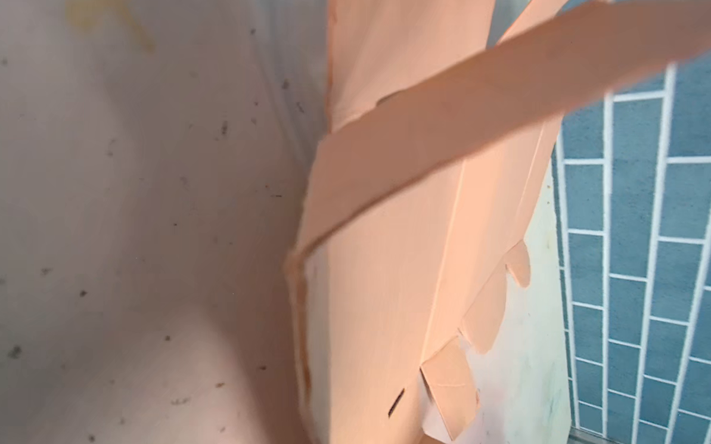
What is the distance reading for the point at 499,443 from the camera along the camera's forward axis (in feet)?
1.269

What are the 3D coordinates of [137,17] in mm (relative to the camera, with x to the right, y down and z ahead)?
(-54, -47, 96)

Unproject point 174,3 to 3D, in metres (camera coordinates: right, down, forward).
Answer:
(-0.048, -0.053, 0.104)

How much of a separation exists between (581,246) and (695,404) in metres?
0.297

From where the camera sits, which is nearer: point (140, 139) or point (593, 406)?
point (140, 139)

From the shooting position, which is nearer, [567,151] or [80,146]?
[80,146]

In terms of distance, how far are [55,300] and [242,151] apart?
63mm

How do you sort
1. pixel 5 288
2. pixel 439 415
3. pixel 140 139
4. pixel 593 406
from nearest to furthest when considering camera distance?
pixel 5 288, pixel 140 139, pixel 439 415, pixel 593 406

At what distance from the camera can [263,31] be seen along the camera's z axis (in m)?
0.127

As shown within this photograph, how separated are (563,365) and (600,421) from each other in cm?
18.7

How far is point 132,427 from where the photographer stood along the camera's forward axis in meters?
0.098

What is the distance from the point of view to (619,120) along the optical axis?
0.406 metres

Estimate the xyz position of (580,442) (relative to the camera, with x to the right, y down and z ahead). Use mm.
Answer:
(417, 388, 780)

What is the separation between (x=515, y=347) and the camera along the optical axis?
401 mm

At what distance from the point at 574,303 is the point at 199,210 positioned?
1.941ft

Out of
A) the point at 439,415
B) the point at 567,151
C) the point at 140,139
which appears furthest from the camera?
the point at 567,151

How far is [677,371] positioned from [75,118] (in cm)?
71.7

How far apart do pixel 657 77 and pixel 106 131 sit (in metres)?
0.426

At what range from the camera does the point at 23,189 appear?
0.256 feet

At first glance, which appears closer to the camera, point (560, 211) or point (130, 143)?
point (130, 143)

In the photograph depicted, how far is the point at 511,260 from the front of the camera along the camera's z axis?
345mm

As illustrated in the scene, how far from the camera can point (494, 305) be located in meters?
0.319

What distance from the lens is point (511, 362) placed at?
1.298 feet
